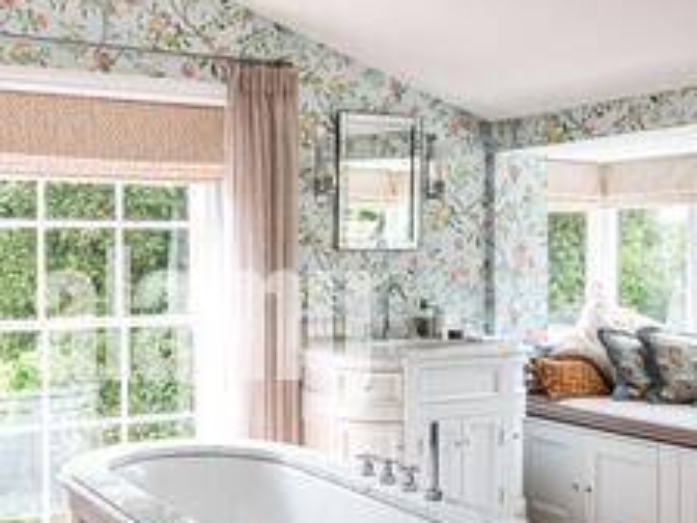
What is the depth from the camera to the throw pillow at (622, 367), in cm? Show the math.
Opposite edges: (617, 328), (637, 399)
Real size parallel to the image plane ~ 36.8 cm
Size in the image = sqrt((637 - 617)**2 + (399 - 328)**2) = 74 px
Focal length ~ 990 px
Depth = focal length * real size / size in the image = 990 * 36.8 / 74 = 492.3 cm
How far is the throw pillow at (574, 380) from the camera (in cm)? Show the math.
Opposite edges: (532, 380), (607, 381)
Real size parallel to the image plane ~ 37.5 cm
Size in the image = sqrt((607 - 532)**2 + (381 - 380)**2) = 75 px
Depth = focal length * real size / size in the image = 990 * 37.5 / 75 = 495.0 cm
